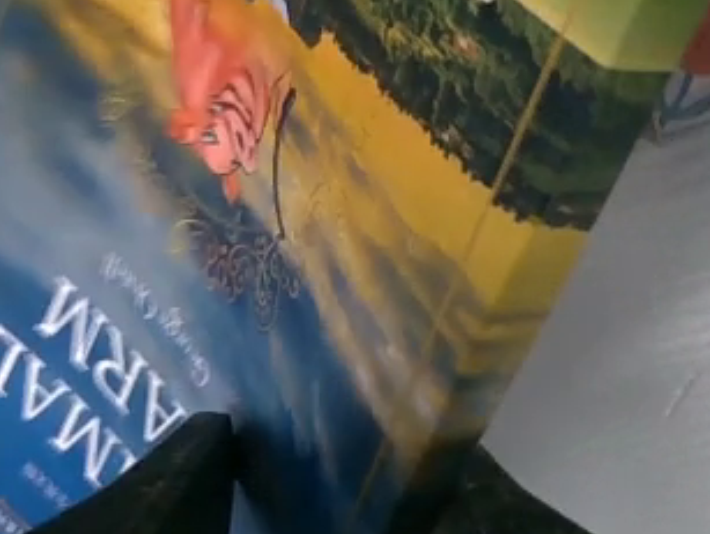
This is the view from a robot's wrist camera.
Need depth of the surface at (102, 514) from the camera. Around 3.8 in.
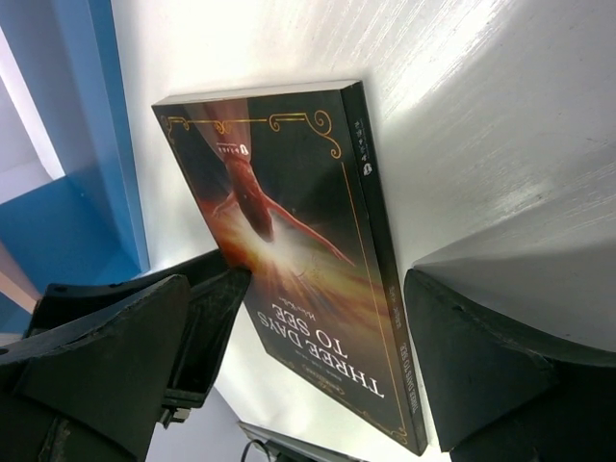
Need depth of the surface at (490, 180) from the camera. Around 4.0 in.
